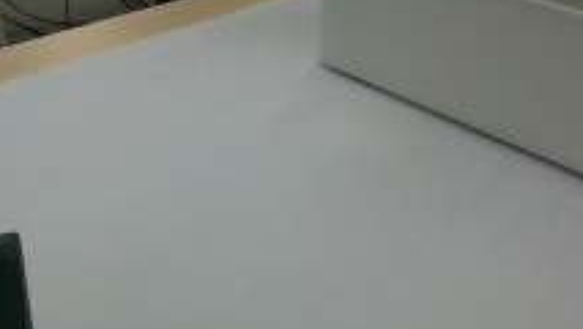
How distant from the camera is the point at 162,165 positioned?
342 millimetres

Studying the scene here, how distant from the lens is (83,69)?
43.3cm

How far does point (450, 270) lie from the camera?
0.29 metres

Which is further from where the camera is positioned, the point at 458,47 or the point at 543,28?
the point at 458,47

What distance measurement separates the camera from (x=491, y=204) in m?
0.35

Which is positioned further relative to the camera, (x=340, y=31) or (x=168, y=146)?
(x=340, y=31)

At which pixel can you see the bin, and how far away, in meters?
[567, 89], 0.352 meters

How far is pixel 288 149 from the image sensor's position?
0.37 m

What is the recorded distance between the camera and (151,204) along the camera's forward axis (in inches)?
12.29

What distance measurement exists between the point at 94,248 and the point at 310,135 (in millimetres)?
164

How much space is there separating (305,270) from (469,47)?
0.19m

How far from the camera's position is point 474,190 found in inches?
14.03

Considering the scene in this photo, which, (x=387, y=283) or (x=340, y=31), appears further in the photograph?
(x=340, y=31)

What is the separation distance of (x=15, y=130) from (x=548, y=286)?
313mm

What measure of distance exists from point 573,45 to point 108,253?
0.27 metres

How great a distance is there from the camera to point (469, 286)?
28.5 centimetres

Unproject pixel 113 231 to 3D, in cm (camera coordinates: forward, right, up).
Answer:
(29.1, -8.9, -3.4)

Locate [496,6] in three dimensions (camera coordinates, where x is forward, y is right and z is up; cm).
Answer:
(36.0, 12.0, 9.1)
